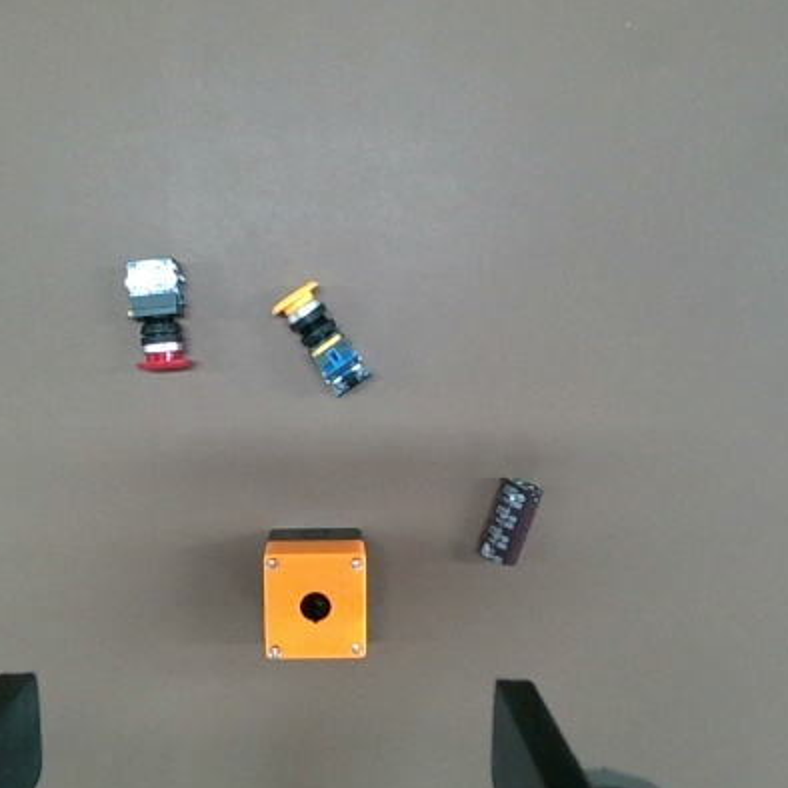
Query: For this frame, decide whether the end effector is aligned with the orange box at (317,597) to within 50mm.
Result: Nope.
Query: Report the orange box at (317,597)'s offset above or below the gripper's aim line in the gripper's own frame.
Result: 114mm down.
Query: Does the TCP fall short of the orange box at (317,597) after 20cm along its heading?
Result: Yep.
